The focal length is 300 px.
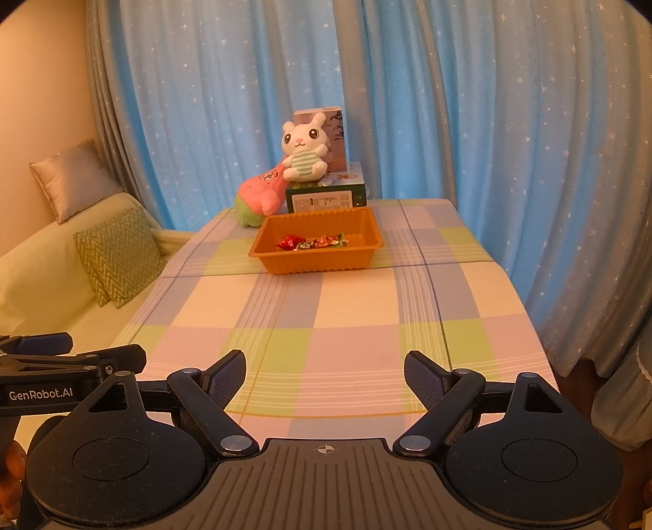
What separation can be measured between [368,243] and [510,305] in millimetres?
339

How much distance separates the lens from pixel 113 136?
124.3 cm

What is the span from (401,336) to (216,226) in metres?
0.69

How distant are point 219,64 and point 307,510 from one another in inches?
49.65

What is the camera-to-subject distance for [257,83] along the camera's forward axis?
3.059 ft

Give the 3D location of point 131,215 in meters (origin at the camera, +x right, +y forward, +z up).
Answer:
(-0.955, 1.259, 0.325)

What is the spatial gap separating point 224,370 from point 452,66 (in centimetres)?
100.5

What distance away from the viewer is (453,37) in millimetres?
638

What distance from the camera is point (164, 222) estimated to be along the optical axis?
1.55 m

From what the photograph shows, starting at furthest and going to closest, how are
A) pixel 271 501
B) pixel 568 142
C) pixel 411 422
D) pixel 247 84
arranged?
pixel 247 84 → pixel 568 142 → pixel 411 422 → pixel 271 501

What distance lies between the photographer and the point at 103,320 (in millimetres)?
1107

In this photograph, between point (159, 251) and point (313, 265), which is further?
point (159, 251)

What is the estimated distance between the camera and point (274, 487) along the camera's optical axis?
0.04m

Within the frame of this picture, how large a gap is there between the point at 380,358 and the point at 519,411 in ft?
1.29

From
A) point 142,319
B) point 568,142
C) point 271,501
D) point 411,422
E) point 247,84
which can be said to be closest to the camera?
point 271,501

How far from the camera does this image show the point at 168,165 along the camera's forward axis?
1323mm

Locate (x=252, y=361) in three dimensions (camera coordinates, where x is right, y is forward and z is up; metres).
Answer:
(-0.116, 0.465, -0.125)

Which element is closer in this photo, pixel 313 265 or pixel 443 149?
pixel 313 265

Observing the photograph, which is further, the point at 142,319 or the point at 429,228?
the point at 429,228

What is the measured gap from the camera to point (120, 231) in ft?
3.90

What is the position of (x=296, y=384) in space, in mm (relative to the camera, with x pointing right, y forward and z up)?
(-41, 422, -147)

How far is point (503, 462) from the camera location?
0.05 meters

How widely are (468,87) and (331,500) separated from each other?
3.371 ft
